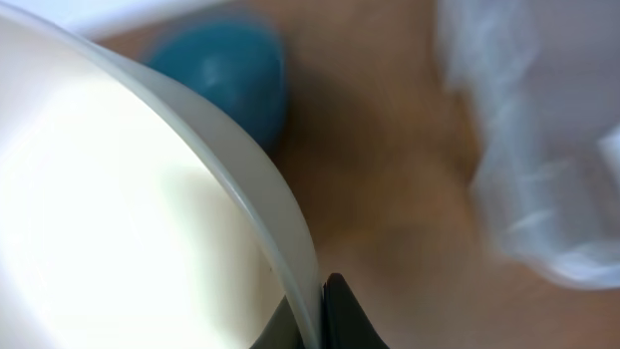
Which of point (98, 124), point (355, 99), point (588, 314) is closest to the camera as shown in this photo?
point (98, 124)

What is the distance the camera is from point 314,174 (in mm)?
327

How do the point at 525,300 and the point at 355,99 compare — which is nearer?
the point at 525,300

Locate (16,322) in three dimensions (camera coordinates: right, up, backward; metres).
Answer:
(-0.118, -0.060, -0.130)

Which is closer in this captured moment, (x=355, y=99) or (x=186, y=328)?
(x=186, y=328)

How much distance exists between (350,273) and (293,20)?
0.984 ft

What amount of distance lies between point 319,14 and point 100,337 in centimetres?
37.5

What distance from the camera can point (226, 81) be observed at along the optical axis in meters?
0.373

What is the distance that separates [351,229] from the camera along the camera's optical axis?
0.991 ft

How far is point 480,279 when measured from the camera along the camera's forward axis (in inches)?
10.44

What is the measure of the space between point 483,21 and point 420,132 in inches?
5.47

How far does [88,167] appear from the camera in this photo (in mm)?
128

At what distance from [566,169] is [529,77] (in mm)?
94

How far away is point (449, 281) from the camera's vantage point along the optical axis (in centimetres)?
27.0

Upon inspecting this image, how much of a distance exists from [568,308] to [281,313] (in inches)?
11.12

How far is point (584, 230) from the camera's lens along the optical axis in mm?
258

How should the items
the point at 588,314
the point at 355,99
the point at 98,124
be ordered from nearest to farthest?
1. the point at 98,124
2. the point at 588,314
3. the point at 355,99

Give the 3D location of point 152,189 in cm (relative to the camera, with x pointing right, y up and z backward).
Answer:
(-6.3, -0.6, -12.8)

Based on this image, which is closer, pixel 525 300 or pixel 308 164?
pixel 525 300

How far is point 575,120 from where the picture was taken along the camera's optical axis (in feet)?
0.930

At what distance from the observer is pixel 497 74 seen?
313mm

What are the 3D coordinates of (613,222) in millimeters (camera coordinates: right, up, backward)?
(243, -39, -255)

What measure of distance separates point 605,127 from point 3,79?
39.7 centimetres
